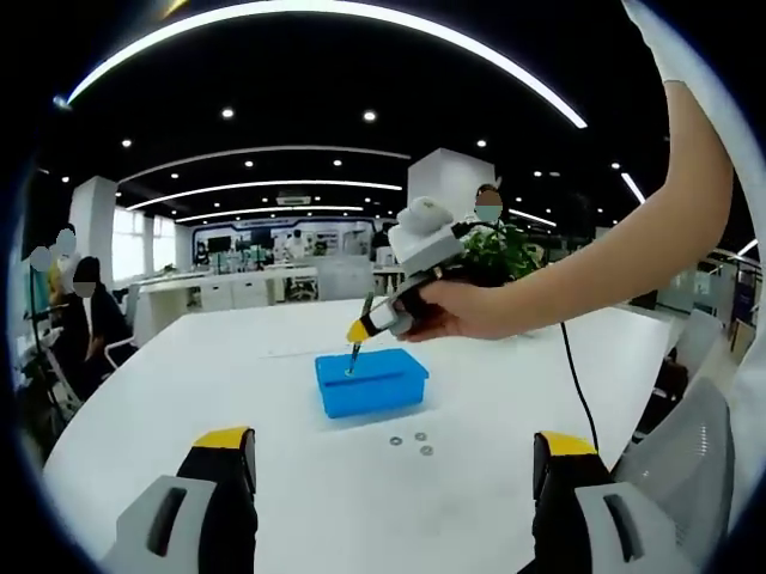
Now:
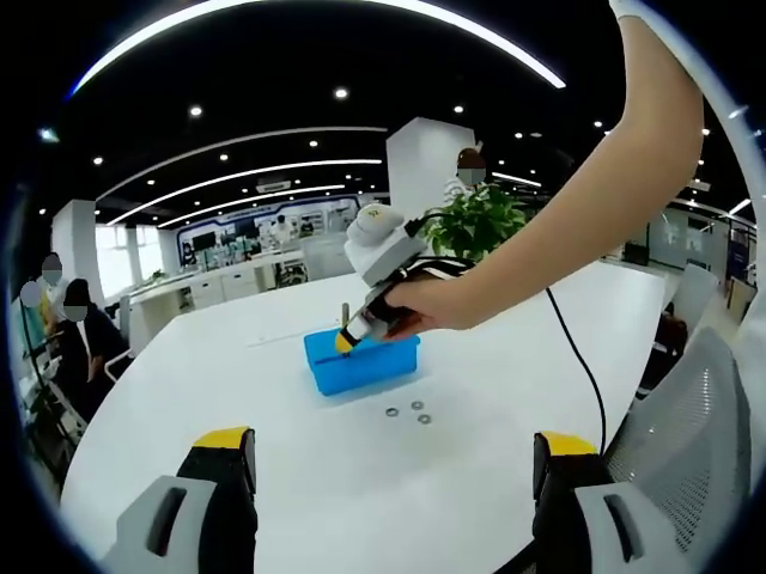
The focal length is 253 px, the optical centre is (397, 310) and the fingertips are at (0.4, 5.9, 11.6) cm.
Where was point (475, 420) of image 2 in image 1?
[477, 454]
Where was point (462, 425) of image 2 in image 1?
[464, 458]
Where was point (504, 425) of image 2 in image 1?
[504, 459]
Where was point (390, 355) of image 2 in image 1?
[399, 385]
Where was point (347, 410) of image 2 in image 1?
[351, 435]
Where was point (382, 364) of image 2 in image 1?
[390, 392]
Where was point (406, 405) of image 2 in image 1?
[410, 436]
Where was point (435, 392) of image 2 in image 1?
[439, 425]
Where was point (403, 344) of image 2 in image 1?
[413, 375]
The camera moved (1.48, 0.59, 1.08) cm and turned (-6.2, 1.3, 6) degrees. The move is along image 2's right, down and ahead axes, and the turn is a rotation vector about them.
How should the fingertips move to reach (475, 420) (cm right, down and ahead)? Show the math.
Same point in image 1: (477, 454)
Lens distortion: too large to triangulate
Depth ≈ 27.2 cm
Right of the camera ≈ 9.4 cm
Down from the camera ≈ 13.2 cm
From the fingertips = (right, down, depth) - fingertips = (9.4, 13.2, 27.2) - (0.4, 5.9, 11.6) = (9.0, 7.3, 15.6) cm
Would the fingertips close on that exact spot? no
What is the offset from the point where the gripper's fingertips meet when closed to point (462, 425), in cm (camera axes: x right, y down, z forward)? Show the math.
Same point in image 1: (464, 458)
Lens distortion: too large to triangulate
Depth ≈ 26.7 cm
Right of the camera ≈ 7.6 cm
Down from the camera ≈ 13.4 cm
From the fingertips = (right, down, depth) - fingertips = (7.6, 13.4, 26.7) - (0.4, 5.9, 11.6) = (7.2, 7.5, 15.1) cm
Would the fingertips close on that exact spot? no
